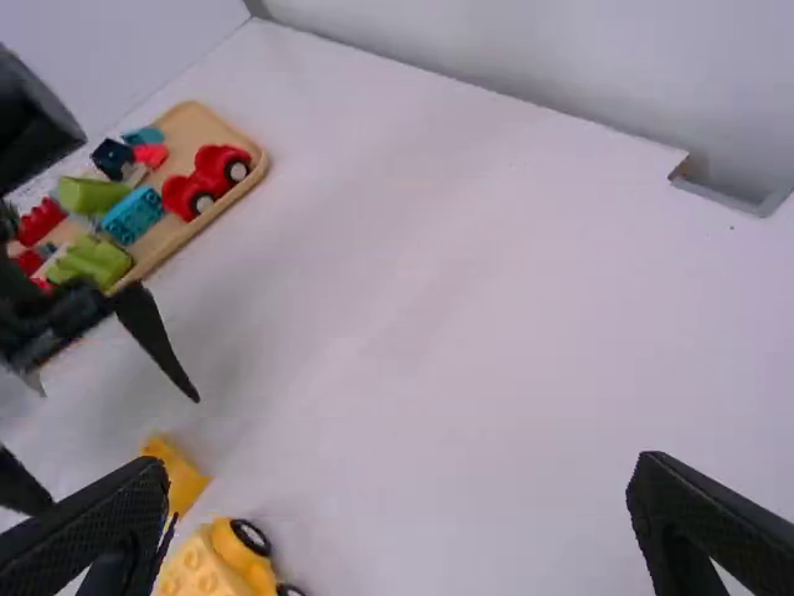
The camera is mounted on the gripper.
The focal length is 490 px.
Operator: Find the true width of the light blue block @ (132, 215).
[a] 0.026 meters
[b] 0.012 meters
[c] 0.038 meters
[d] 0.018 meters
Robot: [c] 0.038 meters
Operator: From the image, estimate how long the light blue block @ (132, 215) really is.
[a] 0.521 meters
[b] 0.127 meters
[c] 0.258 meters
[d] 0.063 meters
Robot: [d] 0.063 meters
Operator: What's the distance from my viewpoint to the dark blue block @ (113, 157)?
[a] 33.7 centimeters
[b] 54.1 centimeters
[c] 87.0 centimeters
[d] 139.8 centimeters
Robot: [b] 54.1 centimeters
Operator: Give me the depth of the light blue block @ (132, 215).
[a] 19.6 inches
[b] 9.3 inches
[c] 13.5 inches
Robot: [a] 19.6 inches
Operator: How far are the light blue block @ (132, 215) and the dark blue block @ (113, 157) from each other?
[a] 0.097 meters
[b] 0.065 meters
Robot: [a] 0.097 meters
